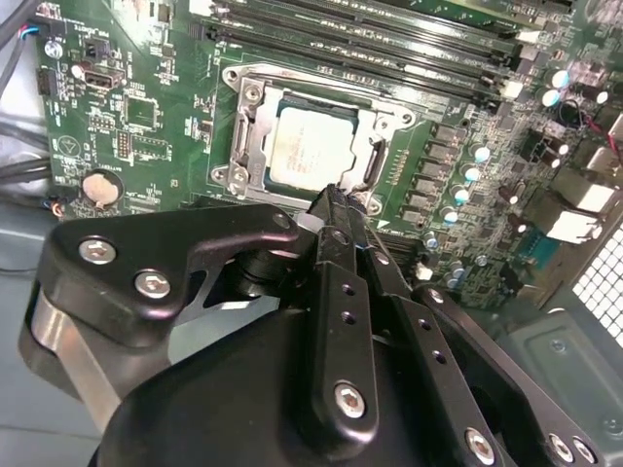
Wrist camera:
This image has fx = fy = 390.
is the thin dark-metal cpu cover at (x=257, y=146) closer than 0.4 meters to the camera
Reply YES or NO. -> YES
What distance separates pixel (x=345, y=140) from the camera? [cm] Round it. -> Around 21 centimeters.
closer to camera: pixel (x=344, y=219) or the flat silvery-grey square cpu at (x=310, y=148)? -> Pixel (x=344, y=219) is in front.
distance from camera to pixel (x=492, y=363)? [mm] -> Approximately 97 millimeters.
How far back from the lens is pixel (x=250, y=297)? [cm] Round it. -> That's 11 centimeters.
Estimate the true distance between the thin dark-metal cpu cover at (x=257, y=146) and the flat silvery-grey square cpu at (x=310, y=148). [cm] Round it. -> Close to 3 centimeters.
